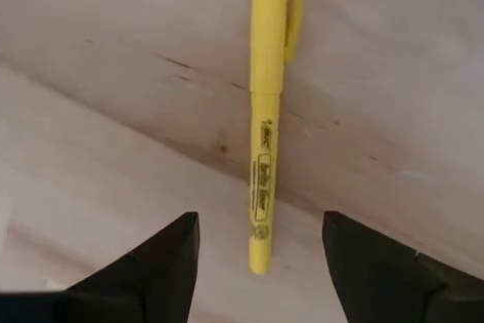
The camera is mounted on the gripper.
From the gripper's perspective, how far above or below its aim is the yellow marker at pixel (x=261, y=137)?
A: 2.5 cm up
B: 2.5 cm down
A

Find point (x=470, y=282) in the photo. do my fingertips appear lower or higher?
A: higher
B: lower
A

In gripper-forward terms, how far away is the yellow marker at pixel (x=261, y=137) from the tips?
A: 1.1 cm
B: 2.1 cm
B

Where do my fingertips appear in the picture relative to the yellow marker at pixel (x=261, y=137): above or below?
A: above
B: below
B

